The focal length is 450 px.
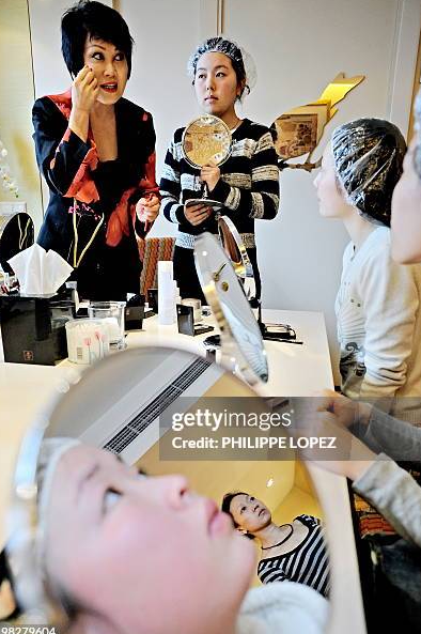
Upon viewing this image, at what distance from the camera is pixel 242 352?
45 cm

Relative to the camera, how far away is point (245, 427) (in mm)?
384

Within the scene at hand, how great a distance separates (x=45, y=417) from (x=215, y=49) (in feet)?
6.34

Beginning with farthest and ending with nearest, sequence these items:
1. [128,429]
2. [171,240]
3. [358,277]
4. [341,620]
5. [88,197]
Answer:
[171,240]
[88,197]
[358,277]
[341,620]
[128,429]

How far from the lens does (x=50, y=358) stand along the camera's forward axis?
1.17m

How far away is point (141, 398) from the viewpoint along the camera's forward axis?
14.3 inches

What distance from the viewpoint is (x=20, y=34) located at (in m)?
2.47

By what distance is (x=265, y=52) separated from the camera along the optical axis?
8.20 feet

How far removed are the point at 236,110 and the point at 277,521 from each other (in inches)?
80.4

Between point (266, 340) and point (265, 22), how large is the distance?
6.49ft

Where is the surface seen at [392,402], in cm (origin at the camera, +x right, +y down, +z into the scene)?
(40, 19, 99)

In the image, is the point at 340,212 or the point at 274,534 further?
the point at 340,212

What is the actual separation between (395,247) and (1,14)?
2.85 meters

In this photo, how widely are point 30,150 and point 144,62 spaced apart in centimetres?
80

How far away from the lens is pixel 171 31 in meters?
2.46

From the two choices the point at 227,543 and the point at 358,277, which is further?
the point at 358,277

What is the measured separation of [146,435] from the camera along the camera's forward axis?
355 mm

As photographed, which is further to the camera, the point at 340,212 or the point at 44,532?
the point at 340,212

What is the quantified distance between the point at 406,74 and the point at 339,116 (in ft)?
1.24

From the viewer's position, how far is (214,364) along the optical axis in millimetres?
389

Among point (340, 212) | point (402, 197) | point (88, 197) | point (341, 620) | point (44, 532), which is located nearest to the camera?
point (44, 532)

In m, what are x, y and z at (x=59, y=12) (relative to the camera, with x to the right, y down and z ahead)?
(-0.78, -1.56, 2.33)

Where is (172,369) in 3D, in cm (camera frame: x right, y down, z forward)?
(-3, 4, 37)
